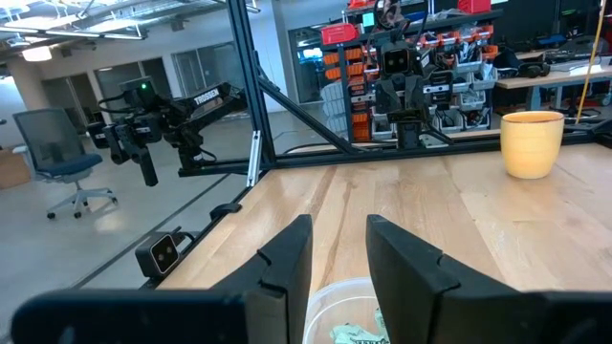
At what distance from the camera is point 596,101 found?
10.660ft

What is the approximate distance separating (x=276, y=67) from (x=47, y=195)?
3903 millimetres

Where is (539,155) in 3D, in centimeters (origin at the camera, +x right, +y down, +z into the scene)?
(37.9, -3.1, 50.2)

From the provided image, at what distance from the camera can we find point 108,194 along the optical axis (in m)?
3.530

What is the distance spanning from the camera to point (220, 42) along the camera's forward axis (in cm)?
514.0

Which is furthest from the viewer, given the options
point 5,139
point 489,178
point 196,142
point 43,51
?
point 43,51

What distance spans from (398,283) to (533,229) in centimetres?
41.9

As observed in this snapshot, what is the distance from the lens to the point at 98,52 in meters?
5.202

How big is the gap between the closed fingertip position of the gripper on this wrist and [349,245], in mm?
337

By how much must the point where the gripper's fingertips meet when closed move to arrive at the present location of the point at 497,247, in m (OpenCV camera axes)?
(0.220, 0.071, 0.265)

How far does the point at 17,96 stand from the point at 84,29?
1.466m

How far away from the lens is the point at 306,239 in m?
0.084

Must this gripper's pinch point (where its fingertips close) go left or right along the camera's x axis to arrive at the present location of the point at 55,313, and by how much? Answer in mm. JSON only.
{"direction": "left", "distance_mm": 40}

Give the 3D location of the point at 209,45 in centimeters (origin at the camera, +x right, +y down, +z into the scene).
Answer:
(-163.9, -215.0, 513.4)

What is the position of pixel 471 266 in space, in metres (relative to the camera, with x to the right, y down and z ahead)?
(0.188, 0.105, 0.353)

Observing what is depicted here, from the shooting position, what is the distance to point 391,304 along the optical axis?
0.082m

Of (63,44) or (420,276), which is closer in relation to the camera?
(420,276)

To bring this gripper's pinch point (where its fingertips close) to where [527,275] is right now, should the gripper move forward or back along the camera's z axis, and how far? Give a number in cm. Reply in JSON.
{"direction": "forward", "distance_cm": 21.6}

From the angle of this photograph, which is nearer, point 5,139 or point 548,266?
point 548,266

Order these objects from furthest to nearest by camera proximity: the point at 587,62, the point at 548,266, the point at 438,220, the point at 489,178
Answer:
the point at 587,62
the point at 489,178
the point at 438,220
the point at 548,266

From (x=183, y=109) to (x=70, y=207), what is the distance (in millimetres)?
3794

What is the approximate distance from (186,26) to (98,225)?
362.5 cm

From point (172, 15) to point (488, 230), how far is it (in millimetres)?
5903

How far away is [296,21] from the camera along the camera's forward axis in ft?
16.605

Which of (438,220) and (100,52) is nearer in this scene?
(438,220)

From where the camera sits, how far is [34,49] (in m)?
4.813

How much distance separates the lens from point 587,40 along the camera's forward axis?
2839mm
